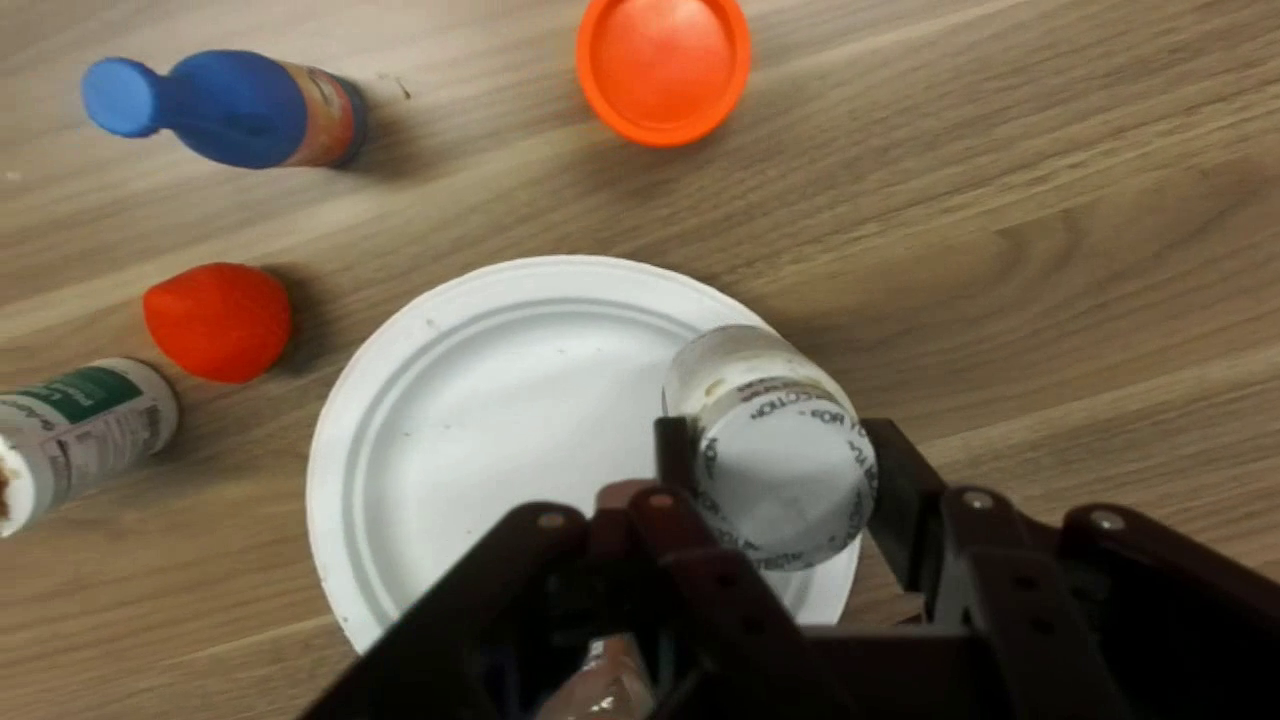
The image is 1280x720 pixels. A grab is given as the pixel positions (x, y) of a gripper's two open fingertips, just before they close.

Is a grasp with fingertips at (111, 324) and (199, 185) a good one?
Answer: No

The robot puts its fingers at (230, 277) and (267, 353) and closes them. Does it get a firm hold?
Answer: No

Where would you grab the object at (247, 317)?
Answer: [[207, 234], [288, 393]]

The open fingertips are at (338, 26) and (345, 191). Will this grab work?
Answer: No

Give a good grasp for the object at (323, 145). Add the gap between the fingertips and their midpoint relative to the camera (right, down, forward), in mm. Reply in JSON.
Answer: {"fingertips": [[181, 19], [228, 179]], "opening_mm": 40, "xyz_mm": [-115, -69, 192]}

